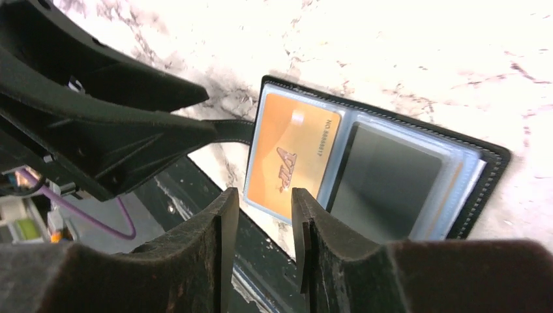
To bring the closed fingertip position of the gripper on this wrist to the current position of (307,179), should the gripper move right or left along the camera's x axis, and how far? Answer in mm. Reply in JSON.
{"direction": "right", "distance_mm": 27}

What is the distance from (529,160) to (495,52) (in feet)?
0.175

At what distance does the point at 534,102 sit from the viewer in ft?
0.415

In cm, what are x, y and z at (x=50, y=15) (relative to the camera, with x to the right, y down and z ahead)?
(-13.3, -8.3, 16.3)

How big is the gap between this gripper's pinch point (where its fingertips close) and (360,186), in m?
0.062

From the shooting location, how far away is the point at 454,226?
0.481 feet

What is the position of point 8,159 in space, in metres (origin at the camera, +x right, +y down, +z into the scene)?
(-0.153, 0.001, 0.159)

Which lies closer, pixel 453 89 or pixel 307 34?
pixel 453 89

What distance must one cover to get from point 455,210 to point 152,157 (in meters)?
0.183

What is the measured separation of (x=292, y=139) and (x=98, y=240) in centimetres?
56.8

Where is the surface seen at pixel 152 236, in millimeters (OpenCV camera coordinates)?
(-180, 111, 399)

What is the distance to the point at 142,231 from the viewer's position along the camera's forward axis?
41.8cm

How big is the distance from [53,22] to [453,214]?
0.808 ft

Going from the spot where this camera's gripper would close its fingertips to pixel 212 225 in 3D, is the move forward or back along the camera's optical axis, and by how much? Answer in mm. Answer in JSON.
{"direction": "back", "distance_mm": 56}

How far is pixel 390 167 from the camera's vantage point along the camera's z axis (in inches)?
6.22

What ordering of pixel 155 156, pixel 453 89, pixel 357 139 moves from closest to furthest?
pixel 453 89
pixel 357 139
pixel 155 156

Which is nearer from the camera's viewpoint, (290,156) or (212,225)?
(212,225)

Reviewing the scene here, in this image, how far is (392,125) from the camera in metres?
0.156

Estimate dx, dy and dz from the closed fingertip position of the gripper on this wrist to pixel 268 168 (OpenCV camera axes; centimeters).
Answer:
(-0.1, -1.1, 6.2)

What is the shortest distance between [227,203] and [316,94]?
10.4cm

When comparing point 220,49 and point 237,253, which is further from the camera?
point 237,253

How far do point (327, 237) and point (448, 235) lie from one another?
104 millimetres

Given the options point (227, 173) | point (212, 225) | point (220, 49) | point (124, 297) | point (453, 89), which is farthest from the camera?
point (227, 173)

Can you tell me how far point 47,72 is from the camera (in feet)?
0.559

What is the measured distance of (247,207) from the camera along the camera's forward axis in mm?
264

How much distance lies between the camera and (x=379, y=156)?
161 mm

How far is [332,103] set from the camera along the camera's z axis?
0.179m
